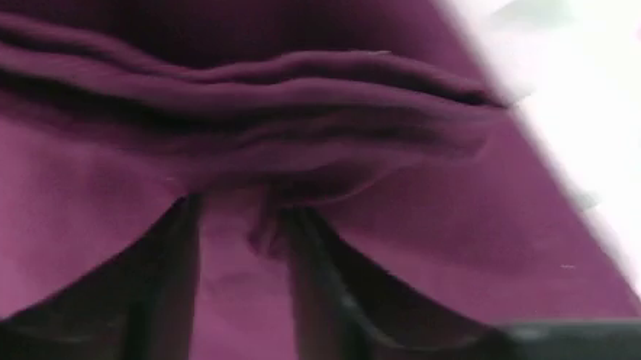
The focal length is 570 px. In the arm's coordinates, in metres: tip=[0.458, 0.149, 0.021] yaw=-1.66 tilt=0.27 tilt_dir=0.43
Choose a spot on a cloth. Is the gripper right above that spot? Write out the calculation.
Cloth: at (71, 5)
Going straight down, the gripper lands at: (241, 202)
Error right in the image ≈ -0.035 m
Error up in the image ≈ 0.055 m
Image right, in the arm's axes = (cos(yaw), sin(yaw)) = (cos(-1.66), sin(-1.66)) = (-0.089, -0.996)
Image up, in the arm's axes = (-sin(yaw), cos(yaw)) = (0.996, -0.089)
Move = error right × image right + error up × image up = -0.035 × (-0.089, -0.996) + 0.055 × (0.996, -0.089) = (0.058, 0.030) m
Target = tip + move = (0.458, 0.149) + (0.058, 0.030) = (0.516, 0.179) m
Distance to move = √(0.058² + 0.030²) = 0.065 m
Lined up (within 0.02 m)? 0.065 ≥ 0.02, so no
